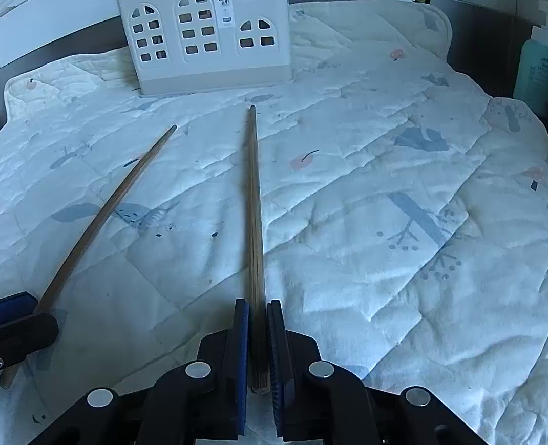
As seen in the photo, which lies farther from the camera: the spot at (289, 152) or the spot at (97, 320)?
The spot at (289, 152).
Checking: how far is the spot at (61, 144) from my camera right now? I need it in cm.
Approx. 28.5 centimeters.
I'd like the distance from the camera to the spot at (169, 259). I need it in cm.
Approx. 15.4 centimeters.
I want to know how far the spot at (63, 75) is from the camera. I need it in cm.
Approx. 41.0 centimeters.
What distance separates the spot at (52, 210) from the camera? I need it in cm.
Approx. 19.7 centimeters.
